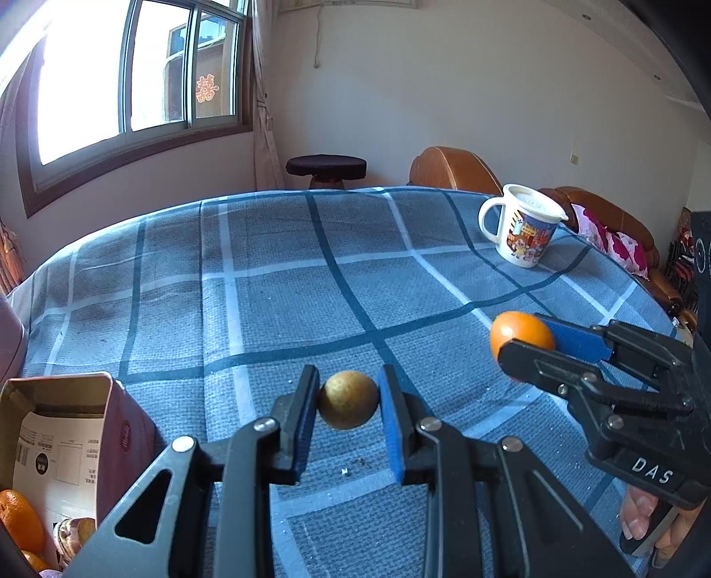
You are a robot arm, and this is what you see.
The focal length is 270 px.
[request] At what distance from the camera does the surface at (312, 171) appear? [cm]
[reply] approx. 174.9 cm
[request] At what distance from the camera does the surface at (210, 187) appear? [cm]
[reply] approx. 150.6 cm
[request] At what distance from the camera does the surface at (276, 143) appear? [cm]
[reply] approx. 207.6 cm
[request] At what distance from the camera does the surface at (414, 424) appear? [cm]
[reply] approx. 8.0 cm
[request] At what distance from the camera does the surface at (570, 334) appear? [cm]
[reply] approx. 11.4 cm
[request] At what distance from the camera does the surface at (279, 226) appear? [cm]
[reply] approx. 28.2 cm
